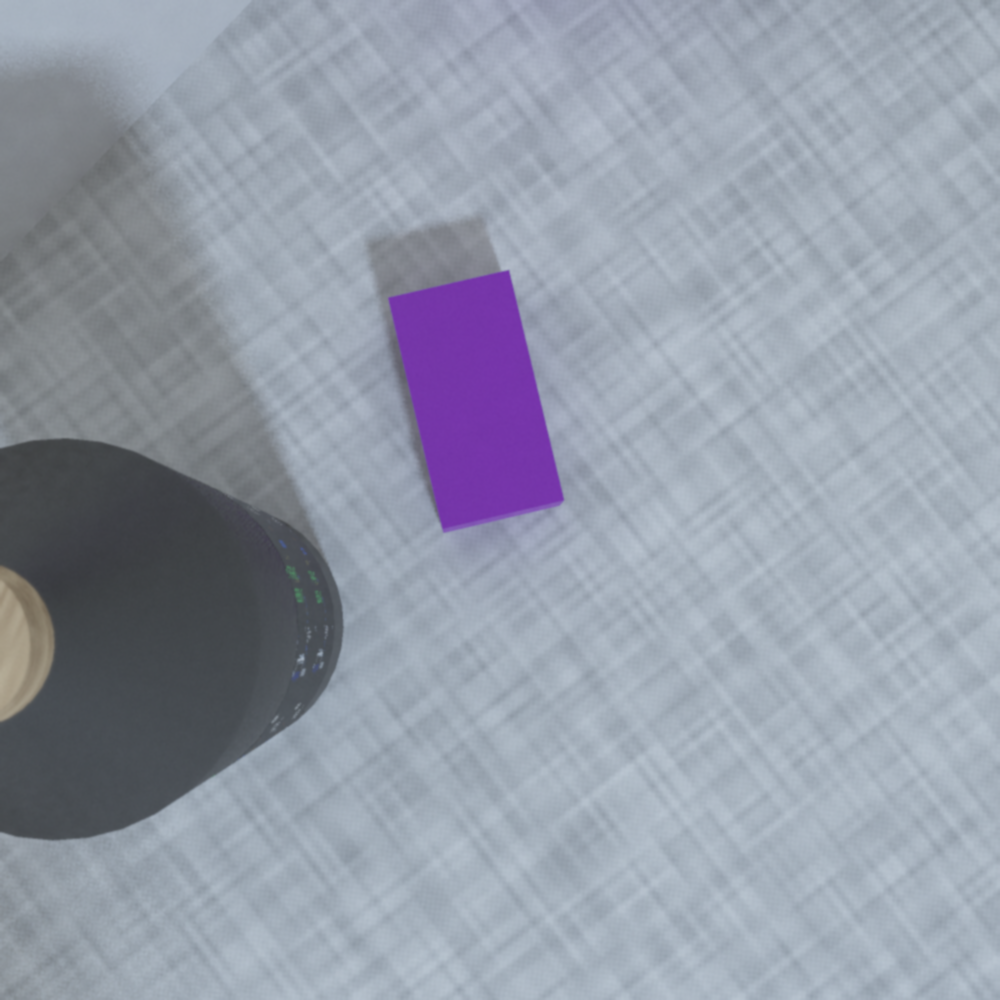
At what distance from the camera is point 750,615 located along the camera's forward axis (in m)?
0.586

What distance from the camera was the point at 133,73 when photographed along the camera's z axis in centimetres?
56.1

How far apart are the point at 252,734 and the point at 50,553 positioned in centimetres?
10.5

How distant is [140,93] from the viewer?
22.78 inches

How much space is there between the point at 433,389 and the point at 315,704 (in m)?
0.123

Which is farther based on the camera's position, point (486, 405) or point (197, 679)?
point (486, 405)

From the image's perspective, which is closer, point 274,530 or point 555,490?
point 274,530

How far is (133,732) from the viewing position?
32.1cm

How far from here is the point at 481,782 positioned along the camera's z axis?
0.580 m

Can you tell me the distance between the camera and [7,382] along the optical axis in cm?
58.7

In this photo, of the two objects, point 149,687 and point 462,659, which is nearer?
point 149,687

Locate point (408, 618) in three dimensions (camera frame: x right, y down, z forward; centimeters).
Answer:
(-3.3, 4.3, 58.4)

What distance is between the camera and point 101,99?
55.5cm

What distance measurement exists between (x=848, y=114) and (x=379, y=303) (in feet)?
0.622

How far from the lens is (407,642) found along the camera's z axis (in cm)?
58.3

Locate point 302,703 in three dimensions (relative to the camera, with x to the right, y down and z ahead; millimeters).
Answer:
(-62, 64, 505)

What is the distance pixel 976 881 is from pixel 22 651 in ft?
1.365

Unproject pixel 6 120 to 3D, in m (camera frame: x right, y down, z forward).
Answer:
(-0.157, -0.121, 0.509)

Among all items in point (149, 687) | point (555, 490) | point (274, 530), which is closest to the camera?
point (149, 687)

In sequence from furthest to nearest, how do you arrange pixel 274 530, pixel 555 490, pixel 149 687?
pixel 555 490 → pixel 274 530 → pixel 149 687

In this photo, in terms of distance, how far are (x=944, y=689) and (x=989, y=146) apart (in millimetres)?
204

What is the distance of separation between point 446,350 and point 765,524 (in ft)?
0.442

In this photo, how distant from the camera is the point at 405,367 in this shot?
55.9cm
